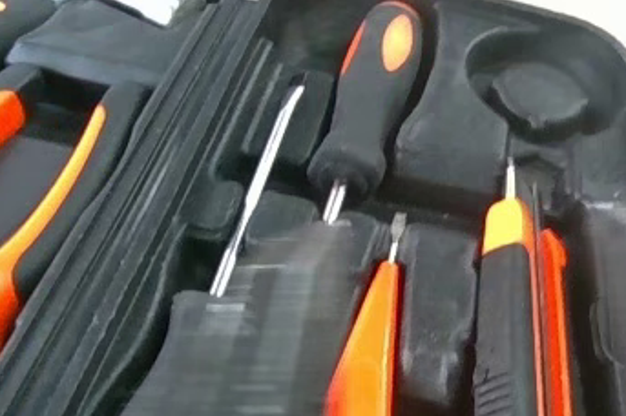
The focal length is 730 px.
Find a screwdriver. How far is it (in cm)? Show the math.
Location: (382, 59)
Opposite edges: (336, 103), (397, 123)
Size in the image = √((397 - 336)² + (123 - 103)²) = 64 px
Actual size ≈ 2.0 cm
Depth = focal length · actual size / size in the image = 730 · 2.0 / 64 = 22.8 cm
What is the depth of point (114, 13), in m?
0.241
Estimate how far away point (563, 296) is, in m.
0.195
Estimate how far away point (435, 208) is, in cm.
22.4
